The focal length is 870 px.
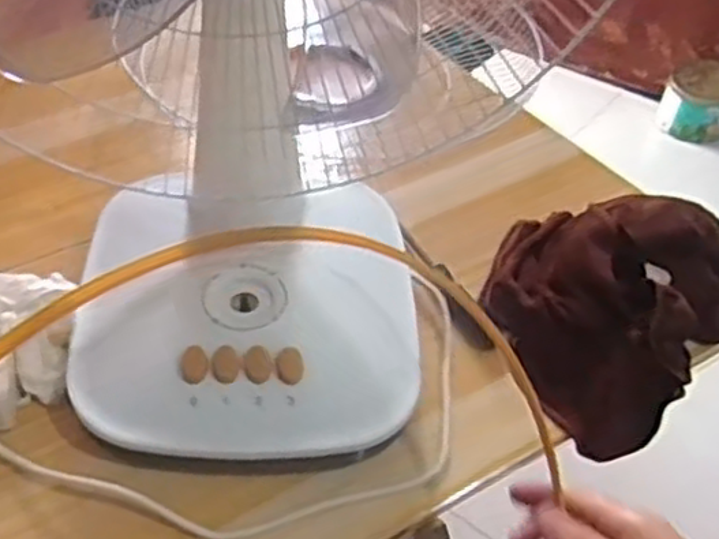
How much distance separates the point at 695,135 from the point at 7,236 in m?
1.619

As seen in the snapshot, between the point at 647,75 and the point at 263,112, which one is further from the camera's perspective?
the point at 647,75

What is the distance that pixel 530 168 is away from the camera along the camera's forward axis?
33.12 inches

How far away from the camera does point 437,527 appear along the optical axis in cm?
109.7

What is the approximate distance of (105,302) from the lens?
0.586 m

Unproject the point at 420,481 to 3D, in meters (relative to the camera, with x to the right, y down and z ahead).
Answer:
(0.039, 0.138, 0.575)

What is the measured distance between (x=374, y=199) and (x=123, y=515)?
321 millimetres

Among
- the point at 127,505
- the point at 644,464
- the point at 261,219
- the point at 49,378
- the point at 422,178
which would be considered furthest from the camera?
the point at 644,464

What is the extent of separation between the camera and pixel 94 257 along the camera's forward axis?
631 mm

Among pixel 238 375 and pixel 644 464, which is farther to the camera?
pixel 644 464

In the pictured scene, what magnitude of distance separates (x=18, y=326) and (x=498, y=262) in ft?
1.265

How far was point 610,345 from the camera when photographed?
2.132 feet

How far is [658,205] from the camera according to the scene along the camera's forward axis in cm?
70.2

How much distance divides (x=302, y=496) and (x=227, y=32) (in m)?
0.304

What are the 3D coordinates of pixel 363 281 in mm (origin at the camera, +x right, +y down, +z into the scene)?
(2, 9, 628)

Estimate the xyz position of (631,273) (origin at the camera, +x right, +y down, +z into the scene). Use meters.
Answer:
(0.199, 0.003, 0.676)

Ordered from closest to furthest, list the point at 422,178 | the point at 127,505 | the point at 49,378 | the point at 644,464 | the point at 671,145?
the point at 127,505
the point at 49,378
the point at 422,178
the point at 644,464
the point at 671,145

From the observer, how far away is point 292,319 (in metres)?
0.592

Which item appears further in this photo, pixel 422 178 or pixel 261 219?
pixel 422 178

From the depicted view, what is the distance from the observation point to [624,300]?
65.9 centimetres

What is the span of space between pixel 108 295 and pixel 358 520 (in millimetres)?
227

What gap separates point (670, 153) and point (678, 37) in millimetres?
244

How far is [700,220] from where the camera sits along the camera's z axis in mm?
707
